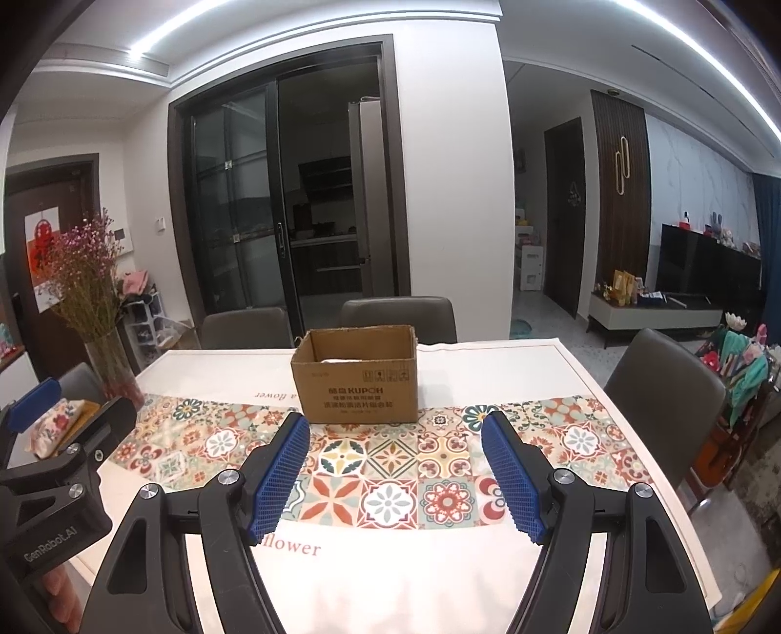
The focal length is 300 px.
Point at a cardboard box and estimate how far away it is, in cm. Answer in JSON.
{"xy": [372, 386], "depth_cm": 53.5}
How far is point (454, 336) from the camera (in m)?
0.926
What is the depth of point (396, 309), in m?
0.947
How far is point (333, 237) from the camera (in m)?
3.391
